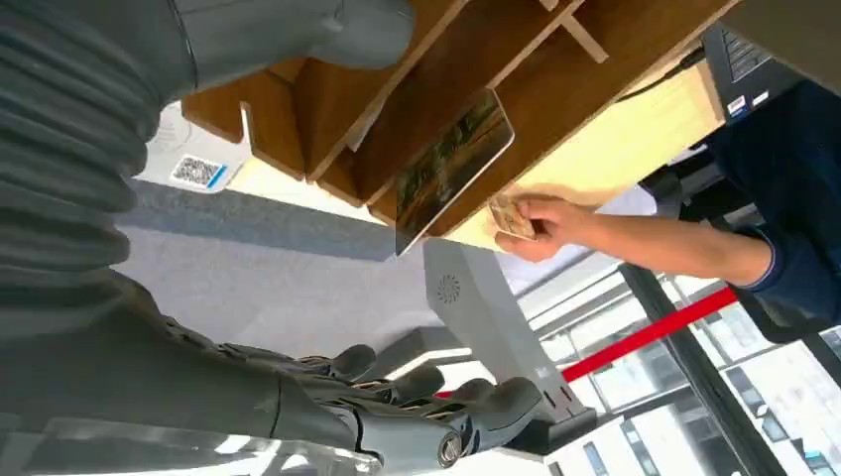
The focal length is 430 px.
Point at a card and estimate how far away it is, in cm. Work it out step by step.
Position in the image: (453, 164)
Edge pixels: (396, 219), (503, 107)
Span in the image = sqrt((503 - 396)^2 + (219 - 107)^2) = 155 px
Physical span ≈ 5.4 cm
Distance from the camera = focal length * physical span / span in the image = 430 * 5.4 / 155 = 15.0 cm
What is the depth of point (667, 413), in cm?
310.1
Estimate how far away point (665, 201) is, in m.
0.810
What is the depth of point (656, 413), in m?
3.147
